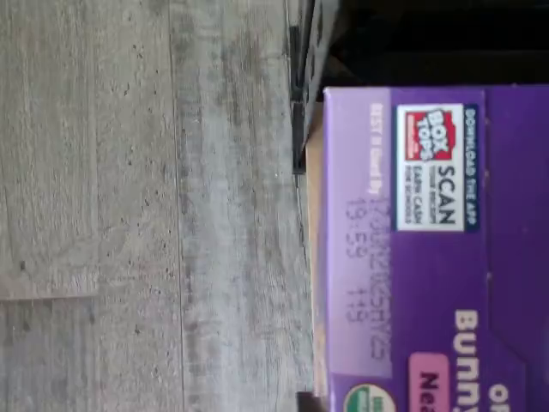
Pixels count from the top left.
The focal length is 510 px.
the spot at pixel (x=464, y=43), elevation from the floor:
13.1 cm
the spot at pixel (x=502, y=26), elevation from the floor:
13.7 cm
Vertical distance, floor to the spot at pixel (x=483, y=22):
13.8 cm
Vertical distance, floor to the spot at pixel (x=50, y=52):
0.0 cm
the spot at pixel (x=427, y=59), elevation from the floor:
12.7 cm
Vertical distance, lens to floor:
37.4 cm
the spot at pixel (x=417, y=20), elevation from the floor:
14.2 cm
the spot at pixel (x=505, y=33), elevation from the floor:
13.5 cm
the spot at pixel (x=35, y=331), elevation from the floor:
0.0 cm
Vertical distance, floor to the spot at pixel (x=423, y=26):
13.9 cm
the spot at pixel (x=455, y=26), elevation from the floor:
13.7 cm
